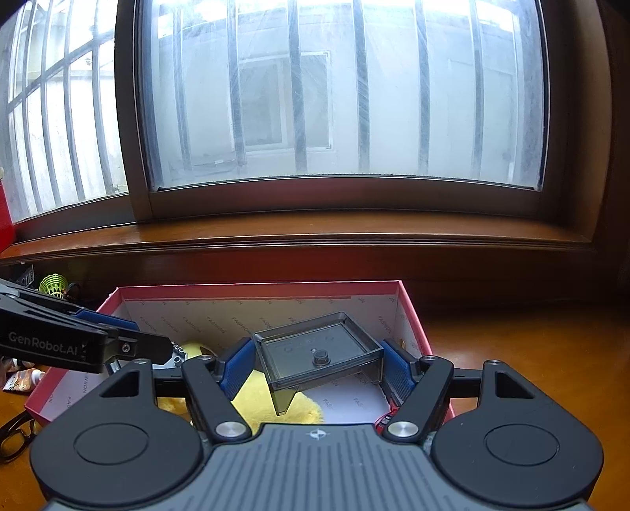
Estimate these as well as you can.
The depth of the pink box at pixel 252,289 is 9.8 inches.
The smoky plastic tray at pixel 317,354 appears at a camera distance of 5.0 inches.
The smoky plastic tray at pixel 317,354 and the pink box at pixel 252,289 are 5.4 inches apart.
A string stretched from pixel 514,196 to pixel 514,77 would measure 11.3 inches.
The nearer to the camera, of pixel 132,309 and pixel 179,384, is pixel 179,384.
